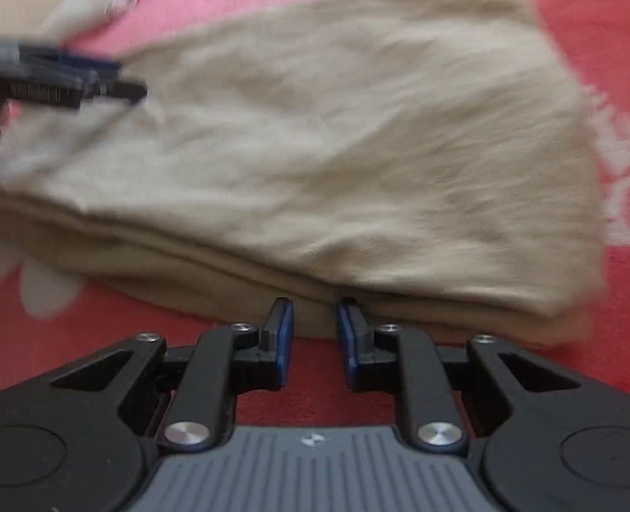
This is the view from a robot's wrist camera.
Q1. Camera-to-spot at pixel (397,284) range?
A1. Around 12.3 cm

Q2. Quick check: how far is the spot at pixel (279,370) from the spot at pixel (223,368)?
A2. Around 1.7 cm

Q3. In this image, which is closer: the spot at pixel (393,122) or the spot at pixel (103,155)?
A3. The spot at pixel (393,122)

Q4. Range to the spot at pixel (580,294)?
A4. Around 10.9 cm

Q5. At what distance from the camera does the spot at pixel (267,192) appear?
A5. Around 16.0 cm

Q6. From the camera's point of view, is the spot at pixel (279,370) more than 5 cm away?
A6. Yes

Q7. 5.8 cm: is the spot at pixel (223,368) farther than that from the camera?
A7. Yes

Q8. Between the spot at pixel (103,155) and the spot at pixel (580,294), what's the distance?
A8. Around 22.5 cm

